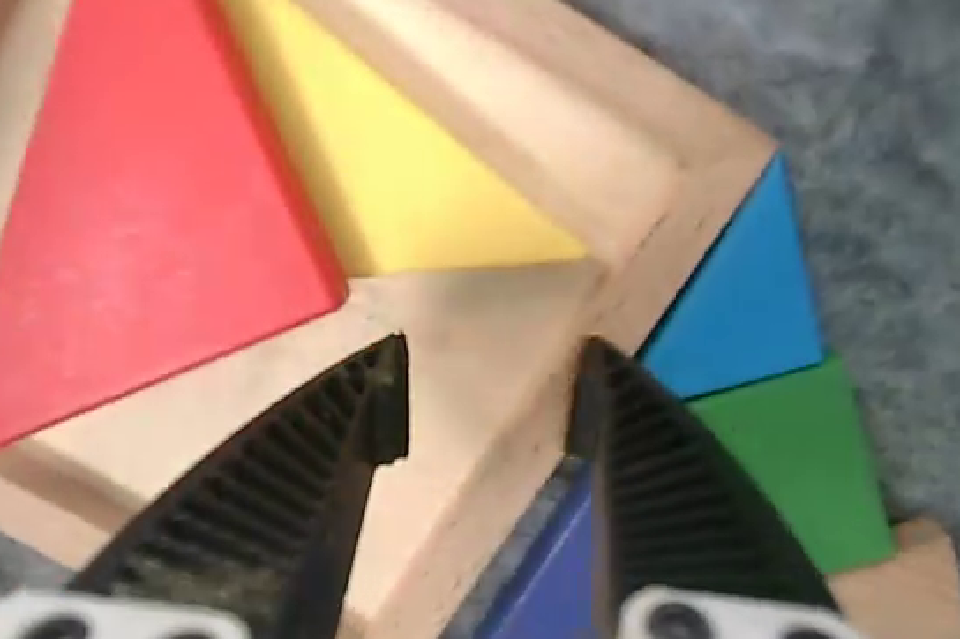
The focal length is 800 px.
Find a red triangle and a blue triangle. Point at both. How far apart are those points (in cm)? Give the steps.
Red triangle: pixel (165, 246), depth ≈ 12.5 cm
Blue triangle: pixel (742, 322), depth ≈ 12.5 cm
Offset in the image plane ≈ 9.0 cm
Depth offset = 12.5 - 12.5 = 0.0 cm
Distance = √(offset in the image plane² + depth offset²) = √(9.0² + 0.0²) = 9.0 cm
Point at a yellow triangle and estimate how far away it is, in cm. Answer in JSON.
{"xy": [408, 202], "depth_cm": 12.5}
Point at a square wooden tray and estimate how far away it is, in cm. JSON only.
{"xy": [639, 163], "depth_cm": 12.1}
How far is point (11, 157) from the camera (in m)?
0.131
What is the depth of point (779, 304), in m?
0.124
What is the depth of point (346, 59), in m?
0.121
